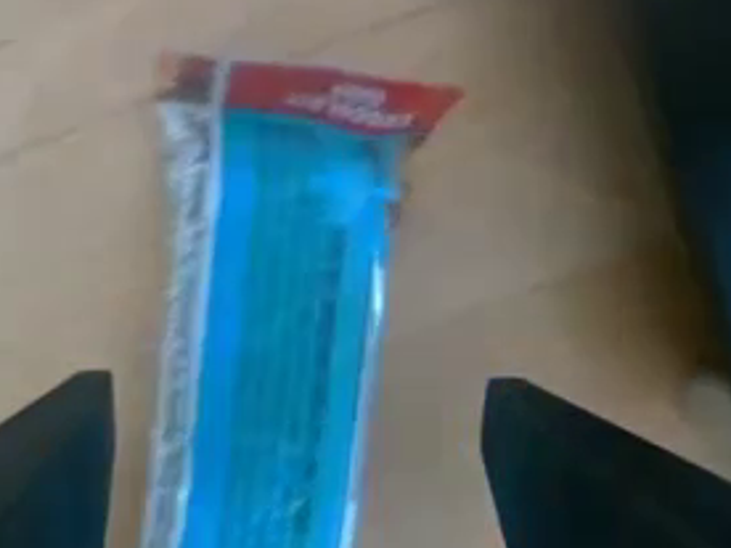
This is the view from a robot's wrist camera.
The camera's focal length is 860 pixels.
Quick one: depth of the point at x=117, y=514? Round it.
Estimated at 13 centimeters.

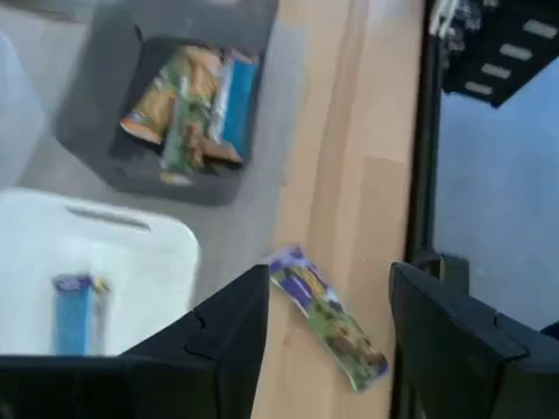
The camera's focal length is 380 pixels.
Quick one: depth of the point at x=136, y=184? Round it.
Estimated at 33 centimeters.

